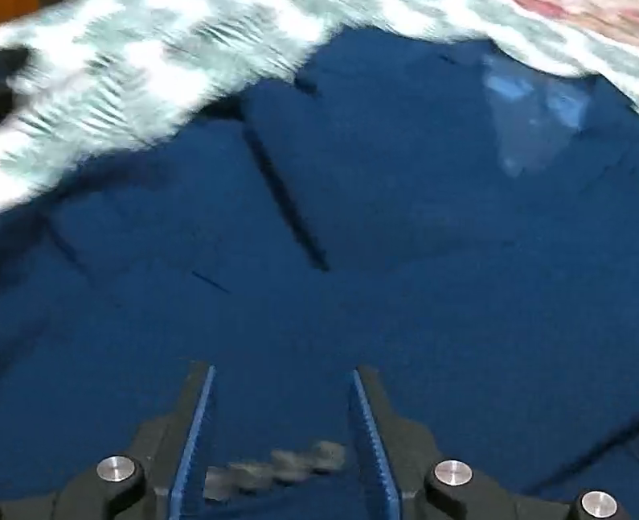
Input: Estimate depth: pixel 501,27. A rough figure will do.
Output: 63 cm
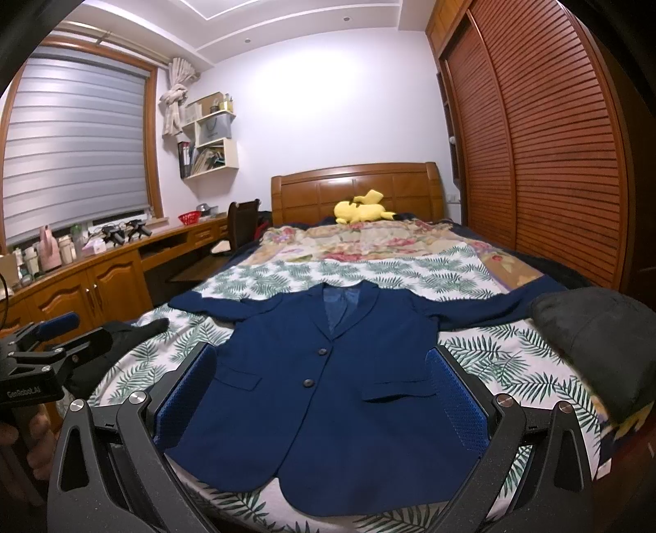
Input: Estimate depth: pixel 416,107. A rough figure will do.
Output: 176 cm
